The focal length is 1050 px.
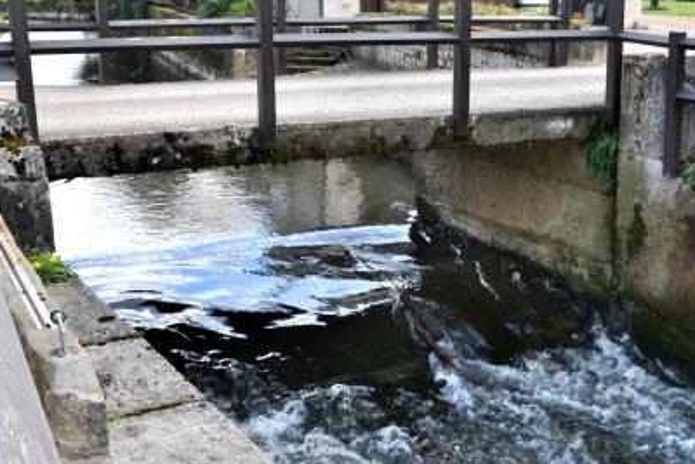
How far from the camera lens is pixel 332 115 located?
27.3 ft

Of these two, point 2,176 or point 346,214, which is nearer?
point 2,176

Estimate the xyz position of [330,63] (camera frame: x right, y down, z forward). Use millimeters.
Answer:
(-327, -3409, 21610)

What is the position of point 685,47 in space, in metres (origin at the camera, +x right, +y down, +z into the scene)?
(2.55, -1.39, 7.91)

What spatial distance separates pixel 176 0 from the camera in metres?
35.6

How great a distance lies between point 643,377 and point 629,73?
2516 millimetres

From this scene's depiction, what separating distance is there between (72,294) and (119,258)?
598cm

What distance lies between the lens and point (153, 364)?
5.03m

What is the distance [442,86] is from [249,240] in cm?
347

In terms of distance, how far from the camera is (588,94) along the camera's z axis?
31.7ft

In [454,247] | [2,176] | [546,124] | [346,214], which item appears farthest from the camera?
[346,214]

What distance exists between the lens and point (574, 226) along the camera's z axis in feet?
31.8

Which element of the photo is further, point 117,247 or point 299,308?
point 117,247

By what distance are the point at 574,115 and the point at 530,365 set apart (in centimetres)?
217

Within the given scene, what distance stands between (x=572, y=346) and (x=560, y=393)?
47.6 inches

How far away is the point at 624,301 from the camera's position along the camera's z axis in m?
8.98

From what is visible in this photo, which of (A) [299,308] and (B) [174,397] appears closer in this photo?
(B) [174,397]

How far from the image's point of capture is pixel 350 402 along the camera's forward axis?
25.4ft

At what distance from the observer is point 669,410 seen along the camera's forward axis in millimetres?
7517

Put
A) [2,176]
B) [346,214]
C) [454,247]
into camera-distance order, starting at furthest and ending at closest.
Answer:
[346,214] → [454,247] → [2,176]

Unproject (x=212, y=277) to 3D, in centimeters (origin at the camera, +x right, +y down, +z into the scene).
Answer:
(-142, 48, 1120)

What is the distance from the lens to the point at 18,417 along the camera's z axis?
1.14m

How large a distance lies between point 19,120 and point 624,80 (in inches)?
193
